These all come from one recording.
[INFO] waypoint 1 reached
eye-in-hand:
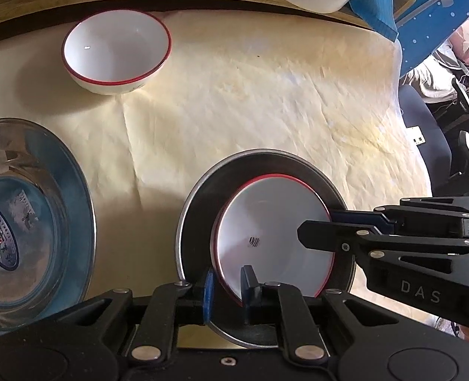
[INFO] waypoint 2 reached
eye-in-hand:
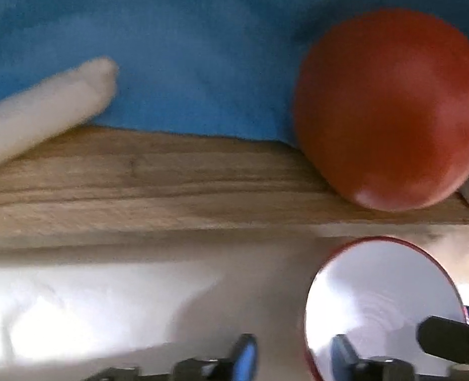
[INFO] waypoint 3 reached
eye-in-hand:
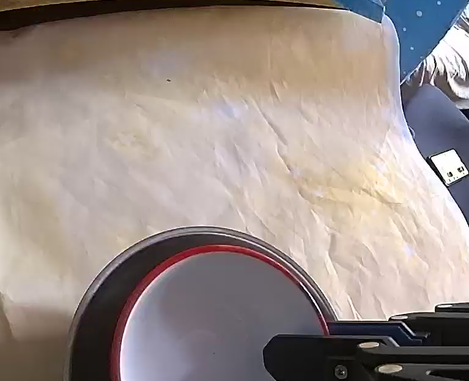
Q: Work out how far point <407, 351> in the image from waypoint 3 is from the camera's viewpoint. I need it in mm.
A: About 121 mm
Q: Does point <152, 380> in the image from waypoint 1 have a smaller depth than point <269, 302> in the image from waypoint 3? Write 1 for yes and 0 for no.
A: 1
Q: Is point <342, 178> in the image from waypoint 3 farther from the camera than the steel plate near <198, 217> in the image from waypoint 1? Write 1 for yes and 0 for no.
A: 1
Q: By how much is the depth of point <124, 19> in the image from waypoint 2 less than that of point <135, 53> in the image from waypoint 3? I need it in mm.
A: 165 mm
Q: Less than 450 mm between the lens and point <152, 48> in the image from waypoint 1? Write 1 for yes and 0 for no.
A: 1
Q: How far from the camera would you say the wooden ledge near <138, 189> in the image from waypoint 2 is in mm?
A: About 135 mm
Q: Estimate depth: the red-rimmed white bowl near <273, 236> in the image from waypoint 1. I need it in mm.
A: About 171 mm
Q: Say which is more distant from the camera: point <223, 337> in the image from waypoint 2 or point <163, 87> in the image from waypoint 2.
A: Point <223, 337> in the image from waypoint 2
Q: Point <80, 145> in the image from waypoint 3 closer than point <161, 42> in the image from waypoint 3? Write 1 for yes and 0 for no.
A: 1
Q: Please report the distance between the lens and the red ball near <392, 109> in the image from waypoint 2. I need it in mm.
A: About 106 mm
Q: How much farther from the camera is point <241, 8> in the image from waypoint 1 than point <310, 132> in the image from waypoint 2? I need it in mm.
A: 112 mm
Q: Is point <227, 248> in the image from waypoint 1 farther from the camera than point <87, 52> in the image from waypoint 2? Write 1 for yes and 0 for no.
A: 1
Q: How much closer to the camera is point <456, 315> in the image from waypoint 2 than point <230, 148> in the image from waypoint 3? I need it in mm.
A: 139 mm
